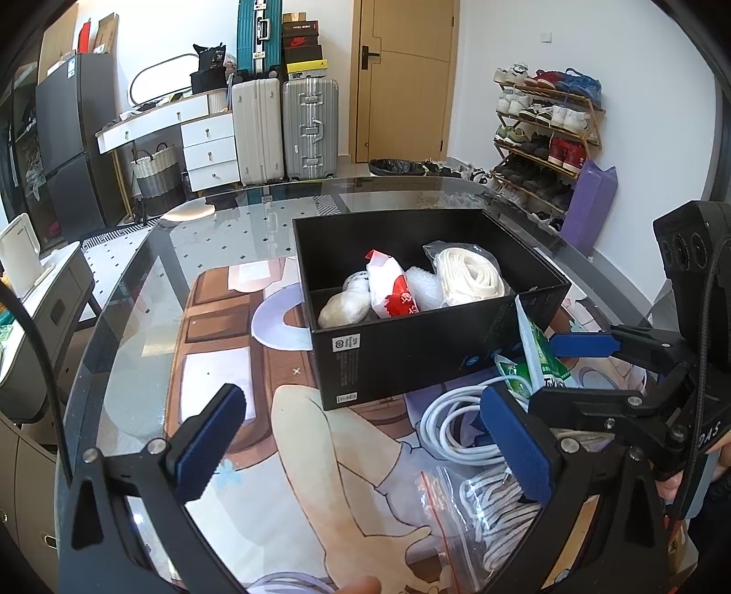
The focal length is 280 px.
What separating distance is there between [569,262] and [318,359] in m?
0.398

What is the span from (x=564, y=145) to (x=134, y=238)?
2.499m

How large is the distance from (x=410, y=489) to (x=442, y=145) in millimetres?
2766

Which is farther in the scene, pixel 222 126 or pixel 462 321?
pixel 222 126

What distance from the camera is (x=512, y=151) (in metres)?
1.351

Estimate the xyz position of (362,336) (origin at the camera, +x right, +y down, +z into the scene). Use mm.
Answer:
(-1, 15, 127)

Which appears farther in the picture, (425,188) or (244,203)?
(425,188)

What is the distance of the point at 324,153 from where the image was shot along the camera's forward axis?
1.606 meters

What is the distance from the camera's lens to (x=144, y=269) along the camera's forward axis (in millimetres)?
284

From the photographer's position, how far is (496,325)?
0.514 feet

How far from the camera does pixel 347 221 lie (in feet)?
0.697

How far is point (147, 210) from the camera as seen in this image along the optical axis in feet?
4.679

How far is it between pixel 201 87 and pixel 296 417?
1.910m

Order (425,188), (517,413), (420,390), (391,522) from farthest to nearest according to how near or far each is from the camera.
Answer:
(425,188) > (420,390) > (391,522) > (517,413)

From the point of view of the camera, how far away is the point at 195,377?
0.176 m

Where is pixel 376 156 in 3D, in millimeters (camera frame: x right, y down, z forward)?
(108, -1283, 2210)

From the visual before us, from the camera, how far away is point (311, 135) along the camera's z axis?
149.0 cm

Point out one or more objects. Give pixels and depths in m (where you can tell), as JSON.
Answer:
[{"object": "printed mat", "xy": [320, 434], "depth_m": 0.155}, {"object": "door", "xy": [407, 78], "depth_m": 1.751}, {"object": "white cable", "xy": [446, 423]}, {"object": "black box", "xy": [402, 357], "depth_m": 0.148}, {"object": "shoe rack", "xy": [544, 137], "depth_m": 1.171}, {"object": "red-and-white packet", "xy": [389, 286], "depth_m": 0.182}]
